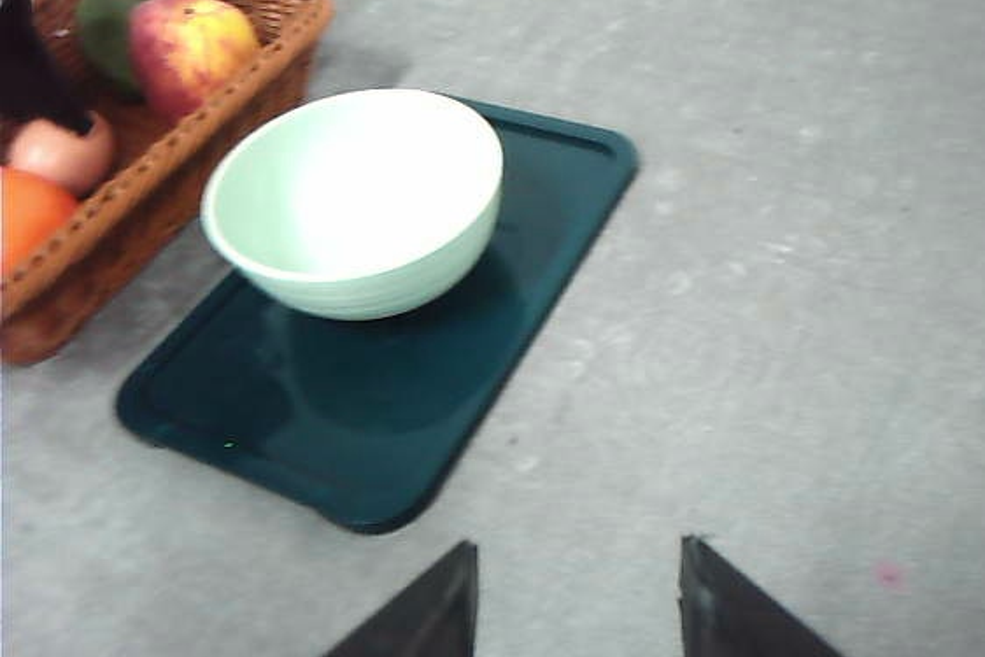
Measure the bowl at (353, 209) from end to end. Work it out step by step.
Real size: about 13.5 cm
Edges: (202, 204), (498, 204)
Apparent size = 498 - 202 = 296 px
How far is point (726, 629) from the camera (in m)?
0.094
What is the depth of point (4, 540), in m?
0.332
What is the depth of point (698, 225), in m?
0.419
